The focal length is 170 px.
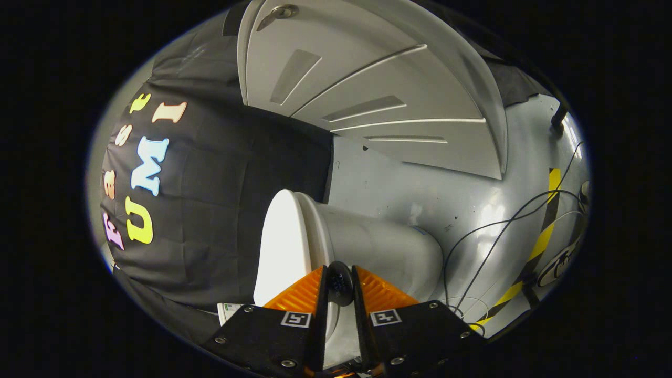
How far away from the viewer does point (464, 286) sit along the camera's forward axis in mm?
264

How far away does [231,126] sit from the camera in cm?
80.2

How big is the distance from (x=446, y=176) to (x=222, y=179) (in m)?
1.043

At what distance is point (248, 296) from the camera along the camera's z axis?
0.861m

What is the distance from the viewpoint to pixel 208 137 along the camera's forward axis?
2.391ft

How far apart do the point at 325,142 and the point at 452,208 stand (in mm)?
1081

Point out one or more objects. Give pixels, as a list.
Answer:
- white toilet lid (283,241)
- white toilet bowl (383,252)
- paneled white door (367,89)

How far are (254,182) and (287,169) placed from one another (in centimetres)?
22.9

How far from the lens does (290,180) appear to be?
41.45 inches

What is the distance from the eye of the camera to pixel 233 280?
825 mm

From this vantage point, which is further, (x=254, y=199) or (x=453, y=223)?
(x=254, y=199)

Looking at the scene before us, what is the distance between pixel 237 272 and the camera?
2.777 feet

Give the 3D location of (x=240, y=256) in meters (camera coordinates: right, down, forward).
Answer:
(-0.623, 0.428, 0.871)

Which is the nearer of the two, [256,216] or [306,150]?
[256,216]

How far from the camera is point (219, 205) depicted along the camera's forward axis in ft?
2.641

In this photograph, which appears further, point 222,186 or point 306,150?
point 306,150

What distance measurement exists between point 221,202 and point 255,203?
0.213 m

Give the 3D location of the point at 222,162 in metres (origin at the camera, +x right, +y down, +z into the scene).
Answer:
(-0.682, -0.221, 0.802)
